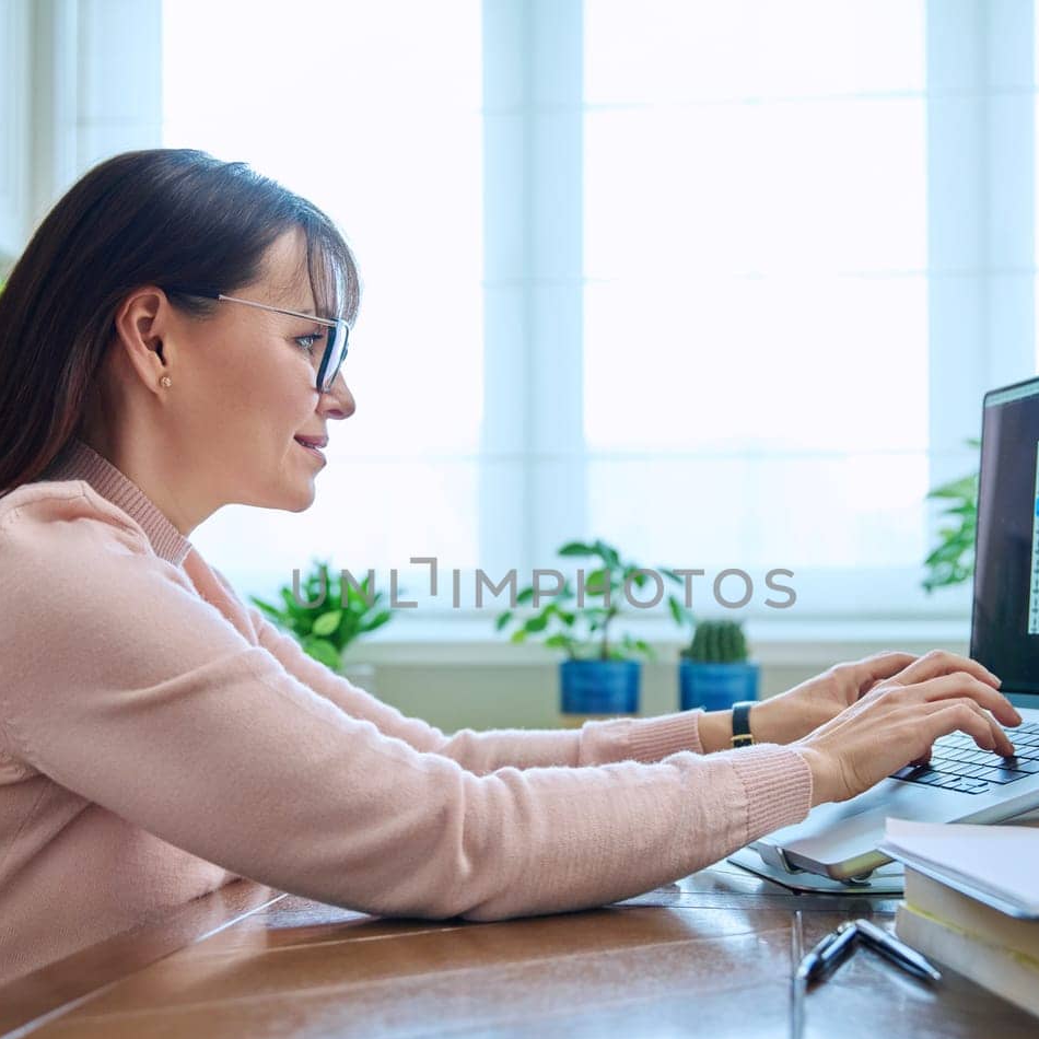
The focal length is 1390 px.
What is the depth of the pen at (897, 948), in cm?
62.5
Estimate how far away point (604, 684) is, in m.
2.125
